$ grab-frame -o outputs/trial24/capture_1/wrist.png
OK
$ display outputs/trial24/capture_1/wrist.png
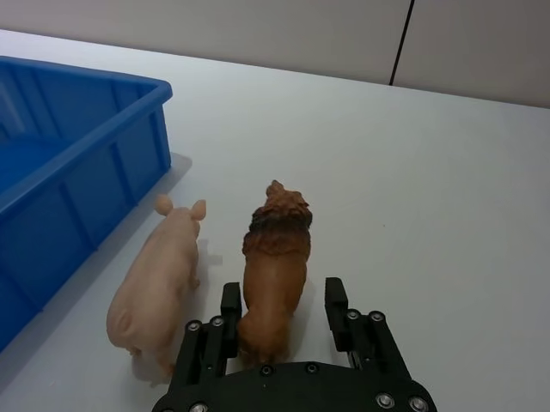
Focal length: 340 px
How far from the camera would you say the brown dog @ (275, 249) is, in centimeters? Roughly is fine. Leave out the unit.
16
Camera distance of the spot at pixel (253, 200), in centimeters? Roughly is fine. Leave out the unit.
28
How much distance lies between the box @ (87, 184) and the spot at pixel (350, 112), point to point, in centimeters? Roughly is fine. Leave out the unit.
30
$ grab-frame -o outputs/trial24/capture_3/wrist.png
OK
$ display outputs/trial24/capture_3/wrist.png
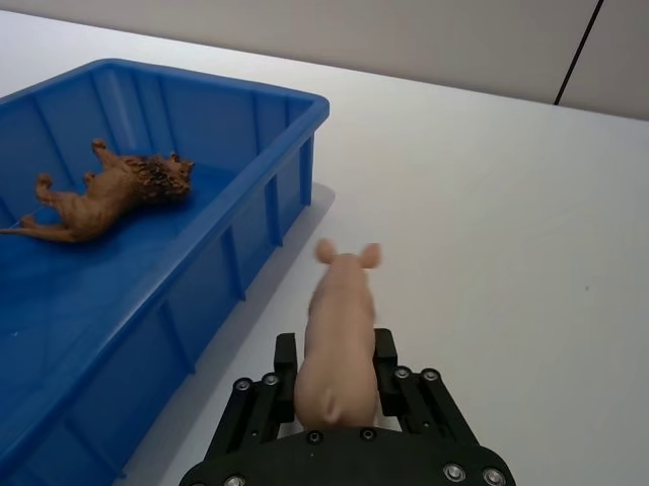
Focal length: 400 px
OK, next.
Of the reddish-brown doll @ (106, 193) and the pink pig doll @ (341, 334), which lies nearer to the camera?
pink pig doll
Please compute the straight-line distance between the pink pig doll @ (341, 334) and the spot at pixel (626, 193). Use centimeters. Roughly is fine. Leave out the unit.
31
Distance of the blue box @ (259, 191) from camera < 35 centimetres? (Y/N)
Y.
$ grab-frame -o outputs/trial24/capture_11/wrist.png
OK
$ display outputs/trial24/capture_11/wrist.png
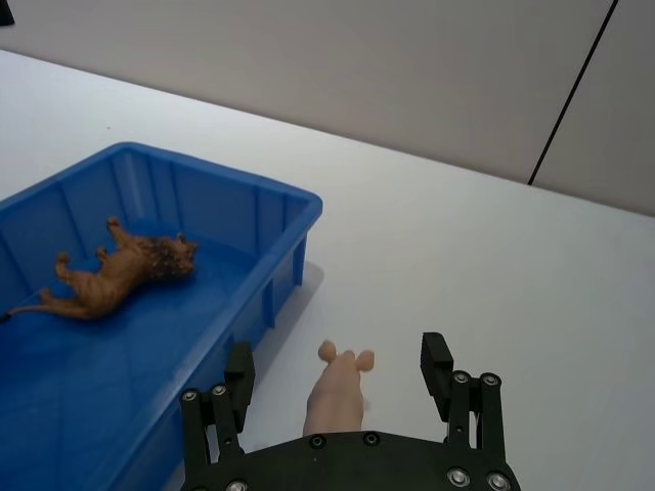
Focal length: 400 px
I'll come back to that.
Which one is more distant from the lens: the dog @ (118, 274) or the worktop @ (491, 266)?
worktop
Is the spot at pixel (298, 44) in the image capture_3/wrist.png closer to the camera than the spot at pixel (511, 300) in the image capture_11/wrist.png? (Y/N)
N.
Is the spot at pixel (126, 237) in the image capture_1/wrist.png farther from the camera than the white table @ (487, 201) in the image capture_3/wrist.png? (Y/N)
N.
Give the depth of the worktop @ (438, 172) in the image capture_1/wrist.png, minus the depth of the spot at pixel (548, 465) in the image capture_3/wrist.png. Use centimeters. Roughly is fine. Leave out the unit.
15
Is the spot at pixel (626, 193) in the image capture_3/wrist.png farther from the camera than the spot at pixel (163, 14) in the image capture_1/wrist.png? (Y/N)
N.
